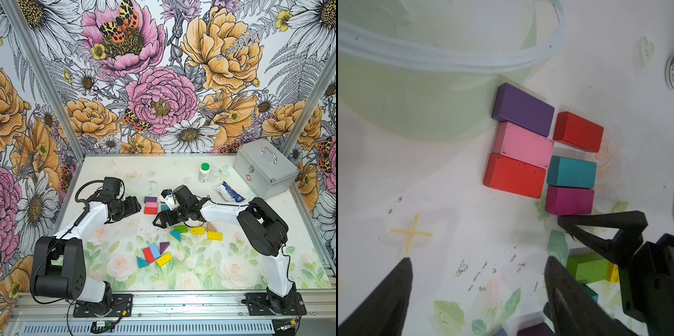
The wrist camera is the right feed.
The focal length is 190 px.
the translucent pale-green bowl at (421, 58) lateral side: left
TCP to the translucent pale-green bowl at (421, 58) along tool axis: 105 mm
